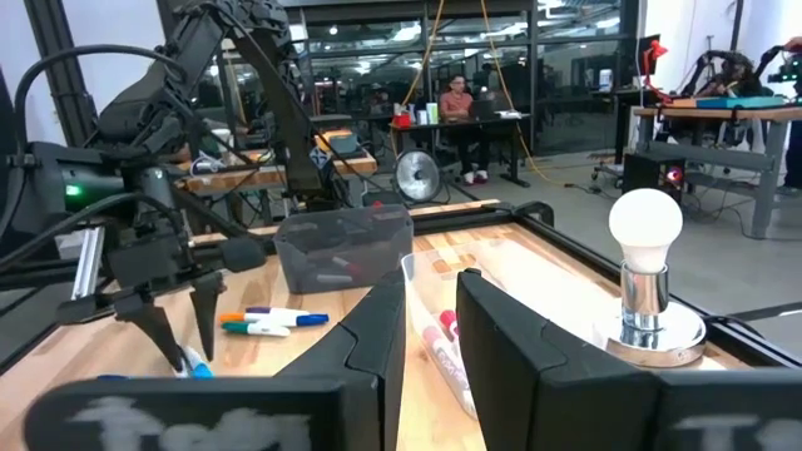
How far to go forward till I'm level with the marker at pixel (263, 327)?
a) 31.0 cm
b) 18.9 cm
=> a
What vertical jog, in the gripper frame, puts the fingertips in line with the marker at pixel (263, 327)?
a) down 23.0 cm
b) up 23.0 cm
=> a
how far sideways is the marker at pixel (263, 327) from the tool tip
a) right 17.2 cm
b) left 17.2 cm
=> b
